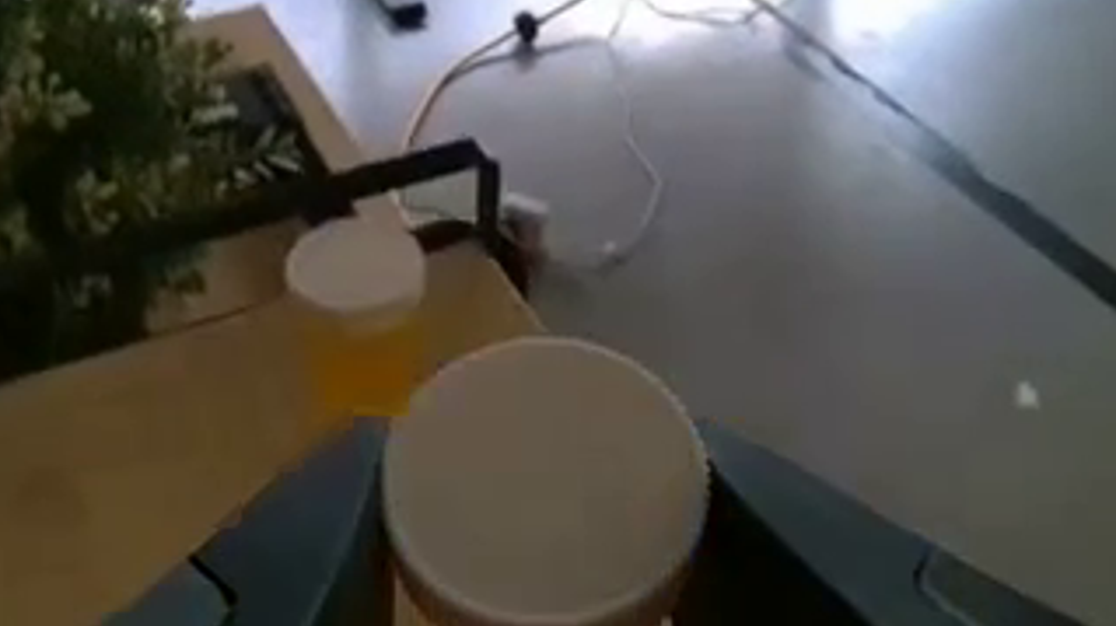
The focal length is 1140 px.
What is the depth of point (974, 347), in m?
1.643
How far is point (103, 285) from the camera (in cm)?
33.4
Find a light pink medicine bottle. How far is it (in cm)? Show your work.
Position in the image: (544, 452)
Edge pixels: (390, 531), (666, 611)
Size in the image = √((666 − 390)² + (611 − 531)²) = 287 px
Real size ≈ 2.1 cm
Depth = focal length × real size ÷ size in the image = 1140 × 2.1 ÷ 287 = 8.3 cm
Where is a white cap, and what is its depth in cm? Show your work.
Position in the image: (358, 260)
Edge pixels: (292, 255), (425, 285)
Size in the image = √((425 − 292)² + (285 − 255)²) = 136 px
Real size ≈ 2.7 cm
Depth = focal length × real size ÷ size in the image = 1140 × 2.7 ÷ 136 = 22.6 cm
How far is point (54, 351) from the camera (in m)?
0.335
